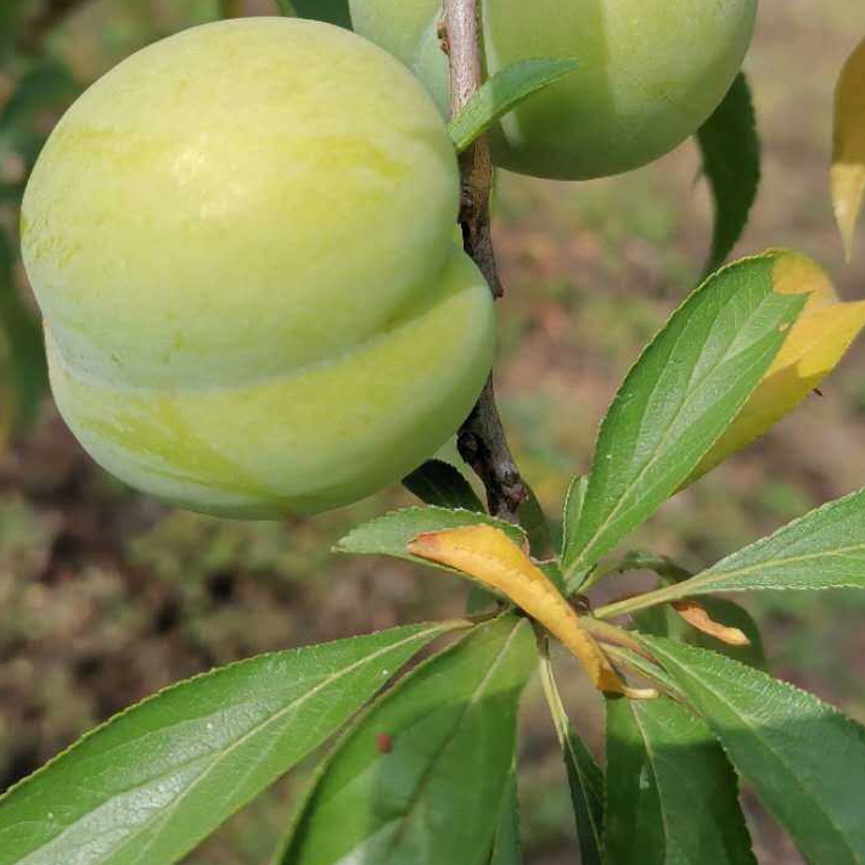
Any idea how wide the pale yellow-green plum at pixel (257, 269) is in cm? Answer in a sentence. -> Edge to edge, the pale yellow-green plum at pixel (257, 269) spans 5.2 cm.
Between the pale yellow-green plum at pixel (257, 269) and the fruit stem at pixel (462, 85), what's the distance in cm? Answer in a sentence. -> The distance separating the pale yellow-green plum at pixel (257, 269) and the fruit stem at pixel (462, 85) is roughly 3.3 cm.
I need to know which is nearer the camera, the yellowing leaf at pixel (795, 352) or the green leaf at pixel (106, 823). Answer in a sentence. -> The yellowing leaf at pixel (795, 352) and the green leaf at pixel (106, 823) differ in depth, and the closer of them is the green leaf.
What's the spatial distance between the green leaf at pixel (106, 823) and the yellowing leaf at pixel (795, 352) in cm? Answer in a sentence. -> A string stretched from the green leaf at pixel (106, 823) to the yellowing leaf at pixel (795, 352) would measure 9.8 cm.
